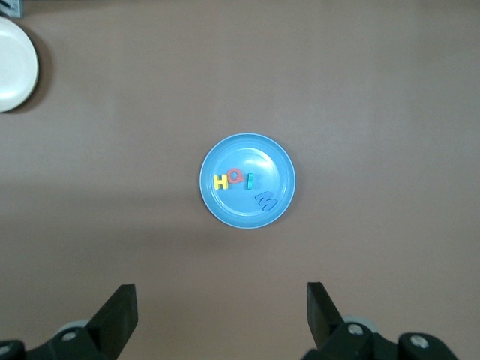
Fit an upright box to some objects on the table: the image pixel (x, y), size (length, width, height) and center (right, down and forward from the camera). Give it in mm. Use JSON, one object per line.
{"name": "blue plate", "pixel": [247, 181], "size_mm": [195, 191, 17], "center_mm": [15, 2, 612]}

